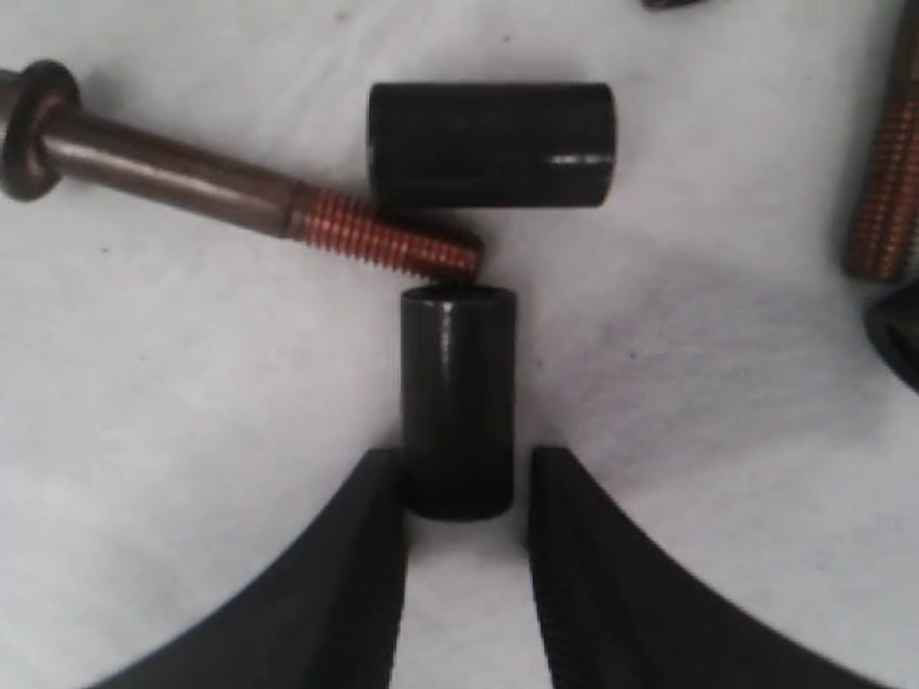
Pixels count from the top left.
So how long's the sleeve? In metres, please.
0.034 m.

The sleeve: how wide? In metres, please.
0.016 m.

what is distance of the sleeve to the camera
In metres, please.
0.098 m.

